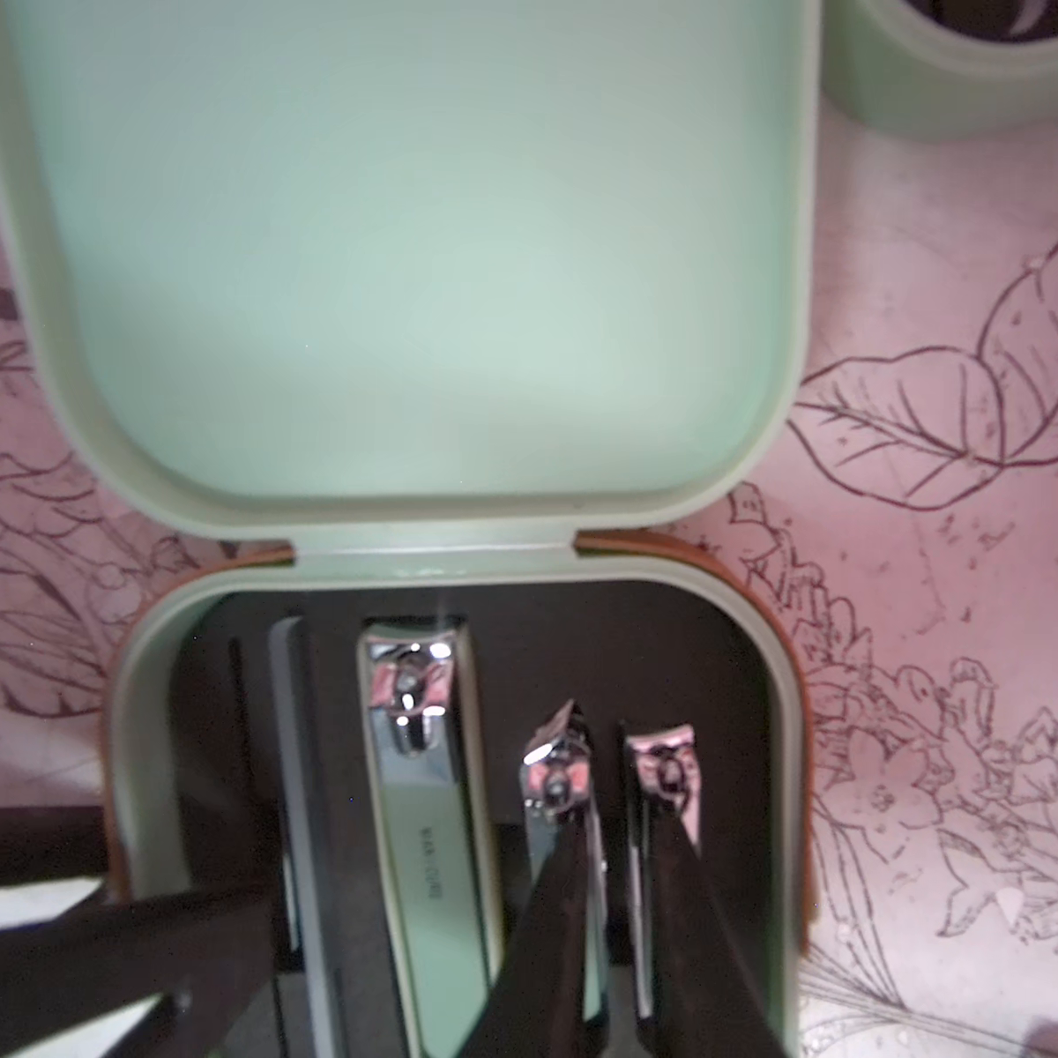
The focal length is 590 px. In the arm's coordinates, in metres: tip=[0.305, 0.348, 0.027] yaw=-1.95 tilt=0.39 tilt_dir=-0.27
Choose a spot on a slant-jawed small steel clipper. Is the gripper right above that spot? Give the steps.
Slant-jawed small steel clipper: pixel (559, 762)
Spot straight below the gripper: (620, 841)
Error right in the picture ~ -0.011 m
Error up in the picture ~ 0.013 m
Picture right, in the arm's axes = (cos(yaw), sin(yaw)) = (cos(-1.95), sin(-1.95)) = (-0.370, -0.929)
Picture up, in the arm's axes = (-sin(yaw), cos(yaw)) = (0.929, -0.370)
Move = error right * picture right + error up * picture up = -0.011 * (-0.370, -0.929) + 0.013 * (0.929, -0.370) = (0.016, 0.005) m
Goal = tip + move = (0.305, 0.348) + (0.016, 0.005) = (0.321, 0.353) m
Length of the move = sqrt(0.016**2 + 0.005**2) = 0.017 m
Lined up (within 0.02 m)? 0.017 < 0.02, so yes
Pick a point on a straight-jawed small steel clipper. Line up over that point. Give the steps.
Straight-jawed small steel clipper: pixel (663, 762)
Spot straight below the gripper: (620, 841)
Error right in the picture ~ 0.007 m
Error up in the picture ~ 0.013 m
Picture right, in the arm's axes = (cos(yaw), sin(yaw)) = (cos(-1.95), sin(-1.95)) = (-0.370, -0.929)
Picture up, in the arm's axes = (-sin(yaw), cos(yaw)) = (0.929, -0.370)
Move = error right * picture right + error up * picture up = 0.007 * (-0.370, -0.929) + 0.013 * (0.929, -0.370) = (0.009, -0.011) m
Goal = tip + move = (0.305, 0.348) + (0.009, -0.011) = (0.314, 0.337) m
Length of the move = sqrt(0.009**2 + (-0.011)**2) = 0.014 m
Lined up before moving (within 0.02 m)? 0.014 < 0.02, so yes
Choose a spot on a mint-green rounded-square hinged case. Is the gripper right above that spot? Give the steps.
Mint-green rounded-square hinged case: pixel (407, 276)
Spot straight below the gripper: (620, 841)
Error right in the picture ~ -0.030 m
Error up in the picture ~ 0.083 m
Picture right, in the arm's axes = (cos(yaw), sin(yaw)) = (cos(-1.95), sin(-1.95)) = (-0.370, -0.929)
Picture up, in the arm's axes = (-sin(yaw), cos(yaw)) = (0.929, -0.370)
Move = error right * picture right + error up * picture up = -0.030 * (-0.370, -0.929) + 0.083 * (0.929, -0.370) = (0.088, -0.003) m
Goal = tip + move = (0.305, 0.348) + (0.088, -0.003) = (0.393, 0.345) m
Length of the move = sqrt(0.088**2 + (-0.003)**2) = 0.088 m
Lined up (within 0.02 m)? 0.088 >= 0.02, so no
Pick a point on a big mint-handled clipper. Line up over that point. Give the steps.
Big mint-handled clipper: pixel (424, 823)
Spot straight below the gripper: (620, 841)
Error right in the picture ~ -0.032 m
Error up in the picture ~ 0.004 m
Picture right, in the arm's axes = (cos(yaw), sin(yaw)) = (cos(-1.95), sin(-1.95)) = (-0.370, -0.929)
Picture up, in the arm's axes = (-sin(yaw), cos(yaw)) = (0.929, -0.370)
Move = error right * picture right + error up * picture up = -0.032 * (-0.370, -0.929) + 0.004 * (0.929, -0.370) = (0.016, 0.028) m
Goal = tip + move = (0.305, 0.348) + (0.016, 0.028) = (0.321, 0.376) m
Length of the move = sqrt(0.016**2 + 0.028**2) = 0.032 m
Lined up before moving (within 0.02 m)? 0.032 >= 0.02, so no
